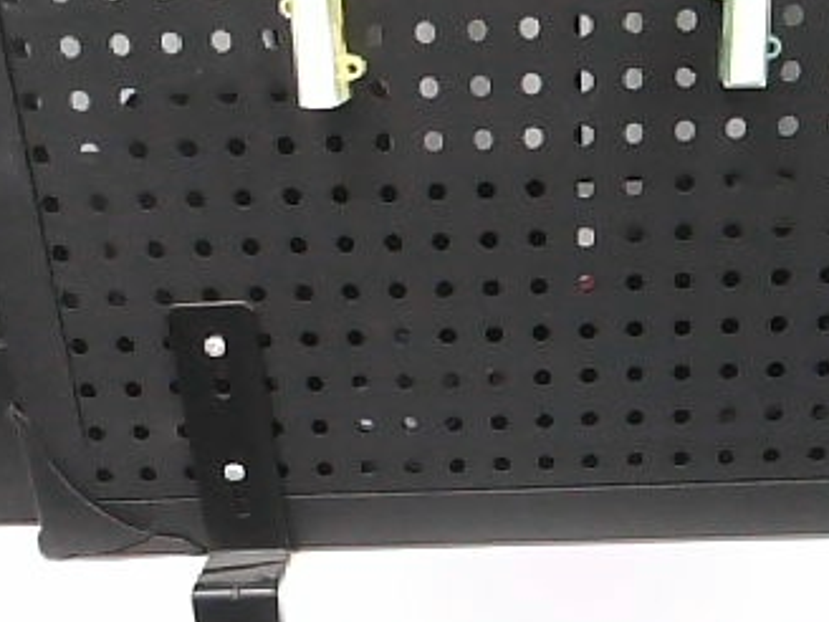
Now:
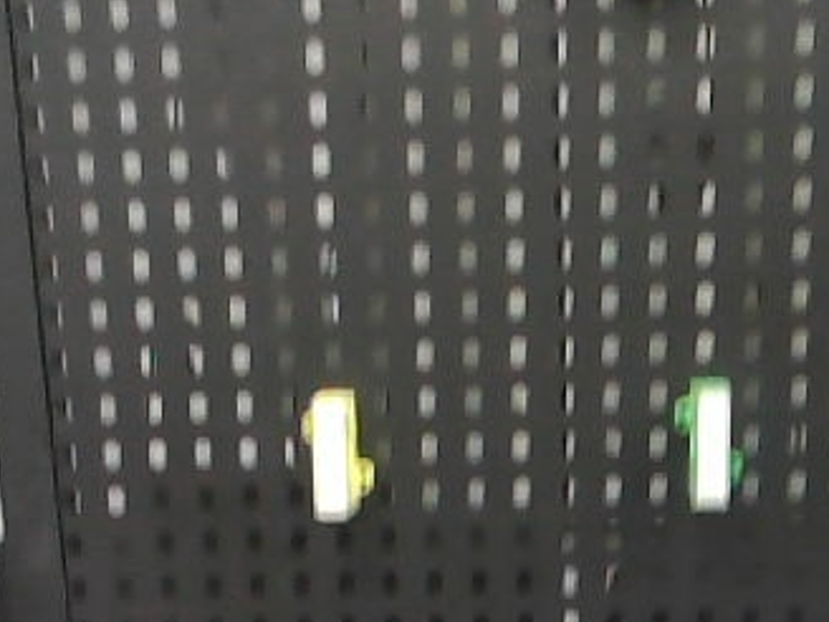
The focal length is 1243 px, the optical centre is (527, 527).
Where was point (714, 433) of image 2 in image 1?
[751, 6]
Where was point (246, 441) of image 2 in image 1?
[219, 31]
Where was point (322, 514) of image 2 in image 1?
[308, 113]
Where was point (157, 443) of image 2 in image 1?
[120, 35]
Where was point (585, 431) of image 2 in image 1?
[603, 11]
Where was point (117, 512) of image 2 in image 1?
[83, 114]
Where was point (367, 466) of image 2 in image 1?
[356, 52]
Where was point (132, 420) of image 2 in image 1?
[90, 8]
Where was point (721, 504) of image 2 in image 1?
[755, 93]
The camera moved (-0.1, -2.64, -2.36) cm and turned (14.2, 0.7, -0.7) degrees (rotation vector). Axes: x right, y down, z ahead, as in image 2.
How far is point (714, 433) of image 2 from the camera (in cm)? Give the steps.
Match in image 1: (751, 6)
Lens distortion: small
Corrected for the turn = (751, 6) rotated by (-14.2, -0.7, 0.7) degrees = (725, 343)
Shift in y = 343 − 433 = -90 px
Pixels from centre = 343 − 527 = -184 px
Depth = (focal length × move down − pixels from centre × move ahead) ÷ shift = (1243 × (-2.64) − (-184) × (-2.36)) ÷ (-90) = (-3281.52 − 434.24) ÷ (-90) = -3715.76 ÷ (-90) = 41.3 cm
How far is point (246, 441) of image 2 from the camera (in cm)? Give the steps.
Match in image 1: (219, 31)
Lens distortion: small
Corrected for the turn = (219, 31) rotated by (-14.2, -0.7, 0.7) degrees = (227, 358)
Shift in y = 358 − 441 = -83 px
Pixels from centre = 358 − 527 = -169 px
Depth = (focal length × move down − pixels from centre × move ahead) ÷ shift = (1243 × (-2.64) − (-169) × (-2.36)) ÷ (-83) = (-3281.52 − 398.84) ÷ (-83) = -3680.36 ÷ (-83) = 44.3 cm
